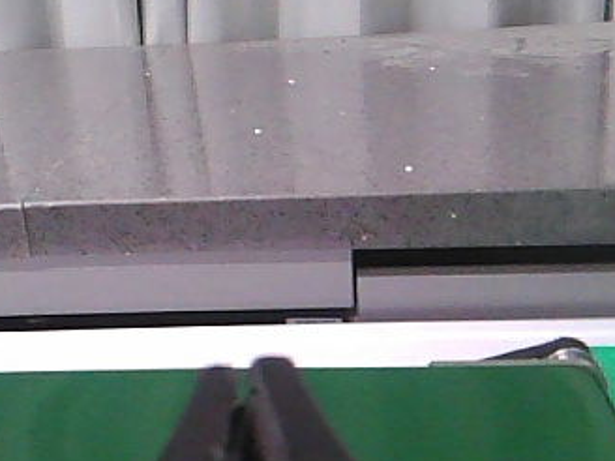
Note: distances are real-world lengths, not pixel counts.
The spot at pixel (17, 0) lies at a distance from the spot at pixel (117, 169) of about 61.4 centimeters.
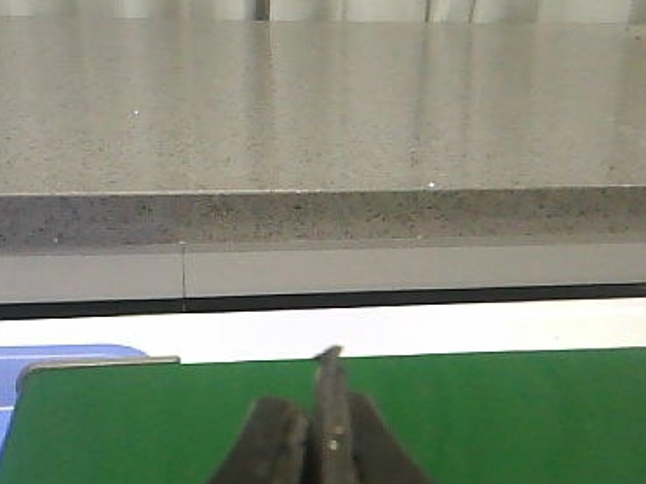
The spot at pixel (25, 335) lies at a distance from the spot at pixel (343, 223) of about 23.1 centimeters.
